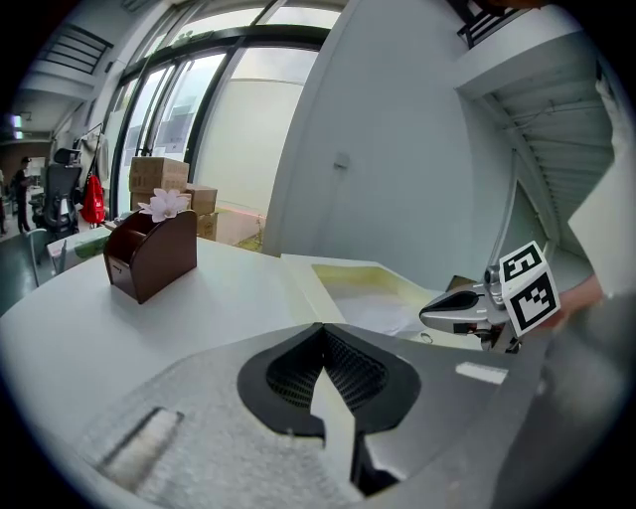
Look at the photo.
the spot at (261, 197) distance from viewpoint = 1193 mm.
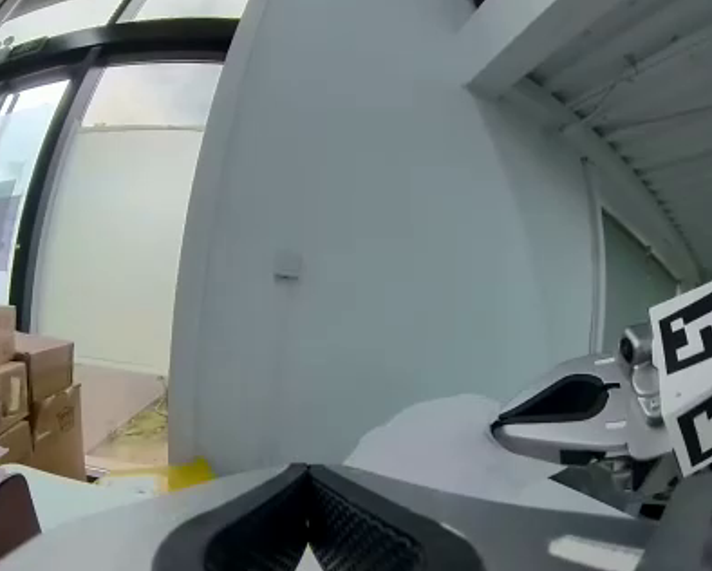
the spot at (98, 432) distance from viewpoint = 843 mm.
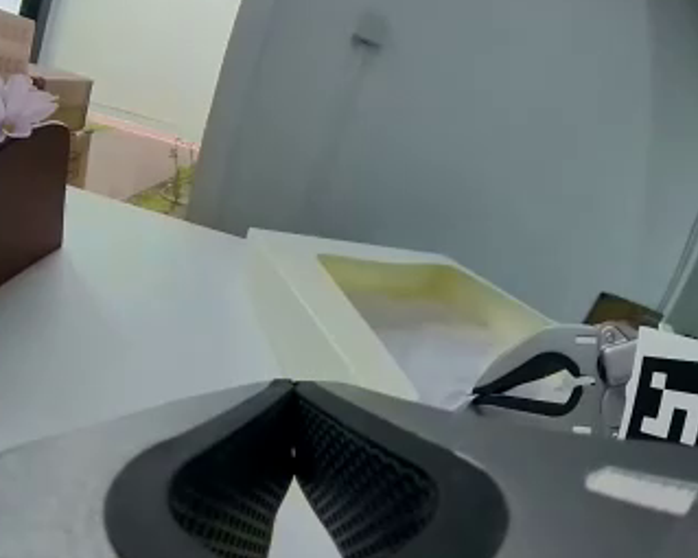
the spot at (462, 71) distance from viewpoint = 865 mm.
